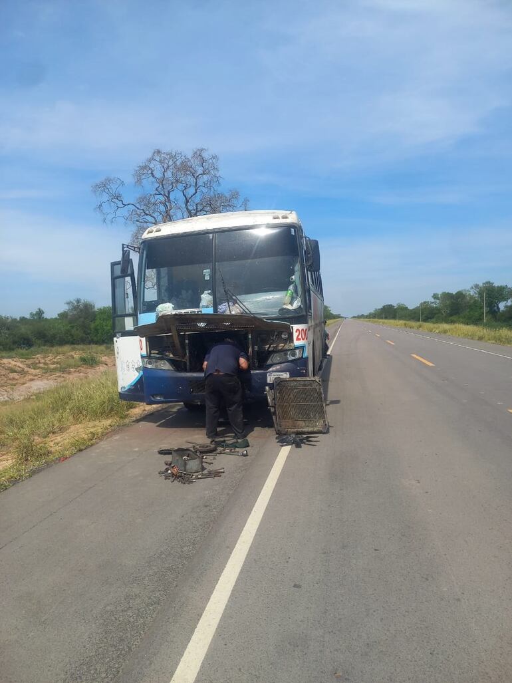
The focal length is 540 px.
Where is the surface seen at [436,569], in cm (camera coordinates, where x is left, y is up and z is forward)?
(-130, -165, 389)

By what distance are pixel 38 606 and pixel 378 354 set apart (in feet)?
65.0

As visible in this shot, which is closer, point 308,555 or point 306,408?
point 308,555

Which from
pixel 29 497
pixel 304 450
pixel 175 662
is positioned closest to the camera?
pixel 175 662

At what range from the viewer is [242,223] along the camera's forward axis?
358 inches

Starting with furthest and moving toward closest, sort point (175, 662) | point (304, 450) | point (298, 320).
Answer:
1. point (298, 320)
2. point (304, 450)
3. point (175, 662)

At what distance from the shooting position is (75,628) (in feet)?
11.1

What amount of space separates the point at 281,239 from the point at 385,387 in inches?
215

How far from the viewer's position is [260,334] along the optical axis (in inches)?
345

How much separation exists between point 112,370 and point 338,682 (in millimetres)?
19273

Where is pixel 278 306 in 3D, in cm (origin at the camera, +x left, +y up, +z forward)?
(-37, 57, 876)

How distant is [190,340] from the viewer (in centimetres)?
892

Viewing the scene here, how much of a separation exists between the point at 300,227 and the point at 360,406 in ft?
12.0

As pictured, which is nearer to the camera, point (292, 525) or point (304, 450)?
point (292, 525)

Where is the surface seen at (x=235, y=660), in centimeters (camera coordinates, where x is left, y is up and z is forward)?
(12, -176, 298)

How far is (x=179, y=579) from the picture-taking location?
12.8ft

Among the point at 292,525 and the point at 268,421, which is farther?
the point at 268,421

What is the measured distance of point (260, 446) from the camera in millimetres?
7734

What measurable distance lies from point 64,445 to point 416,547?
6.11 m

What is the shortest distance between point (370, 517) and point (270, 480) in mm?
1459

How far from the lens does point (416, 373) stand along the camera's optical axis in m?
15.3

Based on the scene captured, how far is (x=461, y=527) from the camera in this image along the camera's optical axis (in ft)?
15.1

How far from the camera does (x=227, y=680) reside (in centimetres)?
282
